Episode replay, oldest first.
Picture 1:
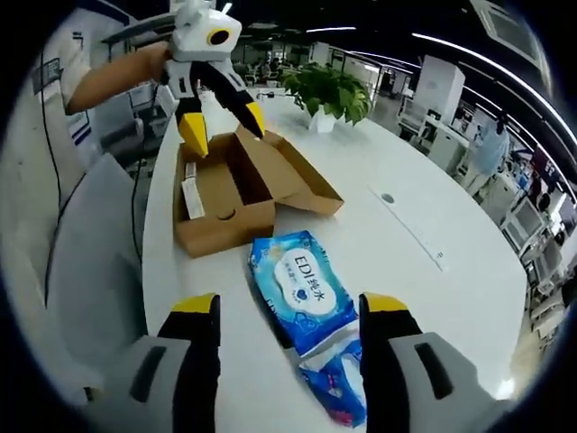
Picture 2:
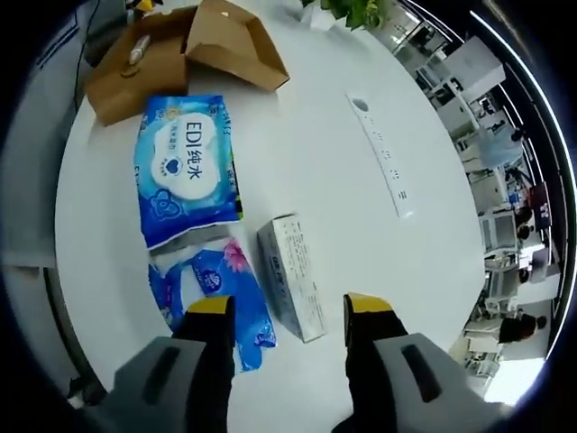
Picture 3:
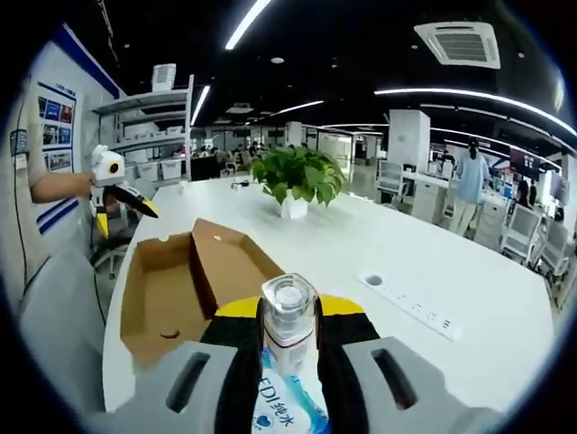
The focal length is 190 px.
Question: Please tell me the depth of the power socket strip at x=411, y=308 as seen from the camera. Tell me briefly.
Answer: 0.299 m.

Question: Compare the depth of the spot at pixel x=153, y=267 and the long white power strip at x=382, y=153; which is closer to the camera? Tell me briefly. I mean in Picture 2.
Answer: It's the spot at pixel x=153, y=267.

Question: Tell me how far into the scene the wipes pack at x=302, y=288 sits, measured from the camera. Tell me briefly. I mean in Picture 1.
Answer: Its depth is about 0.246 m.

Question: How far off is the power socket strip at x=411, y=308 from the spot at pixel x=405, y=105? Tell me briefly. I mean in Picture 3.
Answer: 5.598 m

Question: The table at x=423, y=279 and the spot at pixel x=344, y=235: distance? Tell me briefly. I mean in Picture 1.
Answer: My estimate is 0.201 m.

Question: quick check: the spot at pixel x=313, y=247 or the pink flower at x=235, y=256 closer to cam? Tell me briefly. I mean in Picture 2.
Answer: That's the pink flower at x=235, y=256.

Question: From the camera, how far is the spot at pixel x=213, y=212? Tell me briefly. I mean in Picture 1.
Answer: The depth is 0.372 m.

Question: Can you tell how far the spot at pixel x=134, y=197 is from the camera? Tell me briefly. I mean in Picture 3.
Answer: 0.288 m from the camera.

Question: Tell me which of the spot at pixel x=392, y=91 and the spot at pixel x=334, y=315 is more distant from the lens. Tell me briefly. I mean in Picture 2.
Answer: Farther: the spot at pixel x=392, y=91

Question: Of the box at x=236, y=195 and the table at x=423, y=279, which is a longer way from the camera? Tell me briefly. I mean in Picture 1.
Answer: The box is further away.

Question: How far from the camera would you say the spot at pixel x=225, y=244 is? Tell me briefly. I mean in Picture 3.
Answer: Roughly 0.463 m from the viewpoint.

